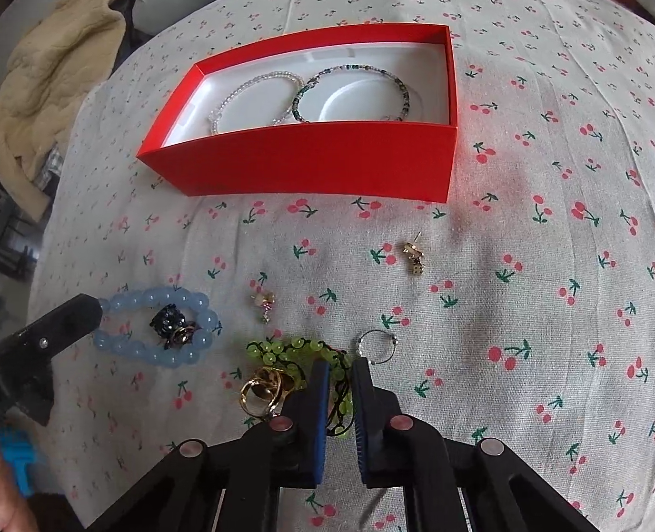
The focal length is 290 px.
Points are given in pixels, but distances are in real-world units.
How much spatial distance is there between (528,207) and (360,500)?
0.16 m

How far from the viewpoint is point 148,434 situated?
0.432 ft

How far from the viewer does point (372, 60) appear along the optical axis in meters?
0.14

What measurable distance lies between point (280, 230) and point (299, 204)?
0.02 meters

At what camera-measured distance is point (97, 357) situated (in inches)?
6.78

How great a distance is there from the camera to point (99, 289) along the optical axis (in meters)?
0.19

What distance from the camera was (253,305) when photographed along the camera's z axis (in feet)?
0.48

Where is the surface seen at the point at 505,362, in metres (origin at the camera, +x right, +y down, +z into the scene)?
(0.073, 0.038, 0.099)

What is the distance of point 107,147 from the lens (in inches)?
11.72

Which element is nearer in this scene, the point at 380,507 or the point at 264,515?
the point at 264,515

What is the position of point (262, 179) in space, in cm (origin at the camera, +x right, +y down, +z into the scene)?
(-3.6, -4.8, 15.6)

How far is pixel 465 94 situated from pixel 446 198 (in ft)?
0.29

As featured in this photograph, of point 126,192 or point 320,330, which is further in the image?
point 126,192

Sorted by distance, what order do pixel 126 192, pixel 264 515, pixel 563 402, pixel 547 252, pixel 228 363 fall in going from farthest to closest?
pixel 126 192 → pixel 228 363 → pixel 547 252 → pixel 563 402 → pixel 264 515

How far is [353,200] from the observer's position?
152 mm

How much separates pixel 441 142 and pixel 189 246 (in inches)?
6.05

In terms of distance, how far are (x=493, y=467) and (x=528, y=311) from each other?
0.251 feet

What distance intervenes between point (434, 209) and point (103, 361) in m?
0.25

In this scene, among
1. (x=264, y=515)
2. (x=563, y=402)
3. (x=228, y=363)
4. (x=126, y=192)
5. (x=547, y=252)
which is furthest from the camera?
(x=126, y=192)

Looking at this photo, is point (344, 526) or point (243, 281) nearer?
point (344, 526)

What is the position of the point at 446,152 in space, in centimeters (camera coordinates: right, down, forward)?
(4.6, -4.5, 10.3)

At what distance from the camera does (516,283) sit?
0.357 ft

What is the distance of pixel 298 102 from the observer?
0.455 feet
